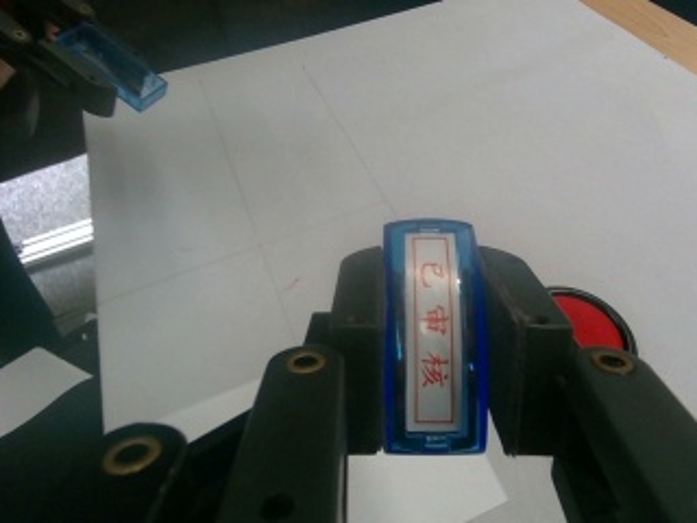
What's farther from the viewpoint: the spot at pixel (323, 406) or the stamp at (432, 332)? The stamp at (432, 332).
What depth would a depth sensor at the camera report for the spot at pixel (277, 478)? About 0.051 meters.
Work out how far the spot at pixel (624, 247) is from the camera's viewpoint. About 0.284 meters.
